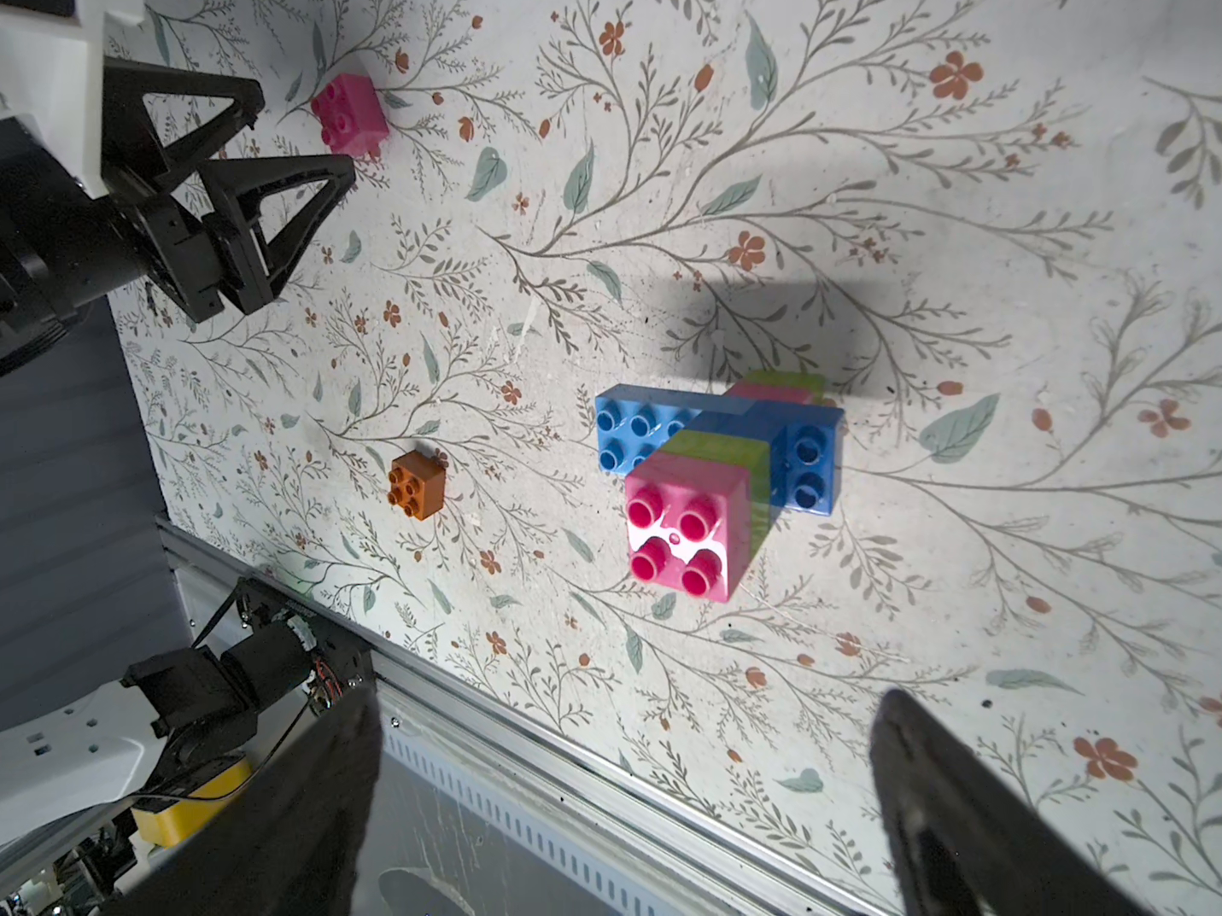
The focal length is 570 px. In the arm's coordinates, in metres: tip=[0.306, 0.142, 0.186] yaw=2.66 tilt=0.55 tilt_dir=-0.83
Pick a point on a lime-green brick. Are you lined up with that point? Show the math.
Lime-green brick: at (738, 452)
Spot straight below the gripper: (813, 460)
Offset right in the picture ≈ -0.017 m
Offset up in the picture ≈ 0.009 m
Picture right, in the arm's axes = (cos(yaw), sin(yaw)) = (cos(2.66), sin(2.66)) = (-0.886, 0.463)
Picture up, in the arm's axes = (-sin(yaw), cos(yaw)) = (-0.463, -0.886)
Move = offset right · picture right + offset up · picture up = -0.017 · (-0.886, 0.463) + 0.009 · (-0.463, -0.886) = (0.011, -0.016) m
Target = tip + move = (0.306, 0.142) + (0.011, -0.016) = (0.317, 0.126) m
Length of the move = √(0.011² + (-0.016)²) = 0.019 m
Lined up (within 0.02 m)? 0.019 < 0.02, so yes
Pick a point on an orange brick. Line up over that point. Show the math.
Orange brick: at (413, 473)
Spot straight below the gripper: (813, 460)
Offset right in the picture ≈ -0.265 m
Offset up in the picture ≈ -0.080 m
Picture right, in the arm's axes = (cos(yaw), sin(yaw)) = (cos(2.66), sin(2.66)) = (-0.886, 0.463)
Picture up, in the arm's axes = (-sin(yaw), cos(yaw)) = (-0.463, -0.886)
Move = offset right · picture right + offset up · picture up = -0.265 · (-0.886, 0.463) + (-0.080) · (-0.463, -0.886) = (0.272, -0.052) m
Target = tip + move = (0.306, 0.142) + (0.272, -0.052) = (0.578, 0.090) m
Length of the move = √(0.272² + (-0.052)²) = 0.277 m
Lined up to begin with (within 0.02 m)? 0.277 ≥ 0.02, so no
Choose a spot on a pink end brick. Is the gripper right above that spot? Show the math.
Pink end brick: at (345, 107)
Spot straight below the gripper: (813, 460)
Offset right in the picture ≈ -0.277 m
Offset up in the picture ≈ 0.128 m
Picture right, in the arm's axes = (cos(yaw), sin(yaw)) = (cos(2.66), sin(2.66)) = (-0.886, 0.463)
Picture up, in the arm's axes = (-sin(yaw), cos(yaw)) = (-0.463, -0.886)
Move = offset right · picture right + offset up · picture up = -0.277 · (-0.886, 0.463) + 0.128 · (-0.463, -0.886) = (0.186, -0.242) m
Target = tip + move = (0.306, 0.142) + (0.186, -0.242) = (0.492, -0.100) m
Length of the move = √(0.186² + (-0.242)²) = 0.305 m
Lined up (within 0.02 m)? 0.305 ≥ 0.02, so no
